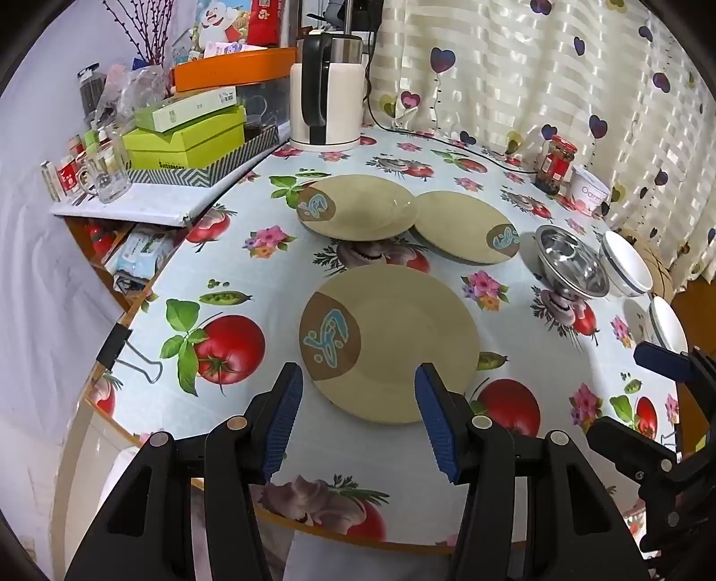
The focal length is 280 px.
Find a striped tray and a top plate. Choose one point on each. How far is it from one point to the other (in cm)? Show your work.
Striped tray: pixel (207, 176), depth ≈ 35.6 cm
Top plate: pixel (356, 208), depth ≈ 33.0 cm
Difference in the image plane ≈ 24.9 cm
Depth difference = 35.6 - 33.0 = 2.6 cm
Straight-line distance = √(difference in the image plane² + depth difference²) = √(24.9² + 2.6²) = 25.0 cm
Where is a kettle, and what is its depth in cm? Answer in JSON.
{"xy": [326, 73], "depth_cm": 34.1}
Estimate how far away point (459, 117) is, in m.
0.520
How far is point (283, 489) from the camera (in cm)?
14.9
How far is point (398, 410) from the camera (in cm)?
18.4
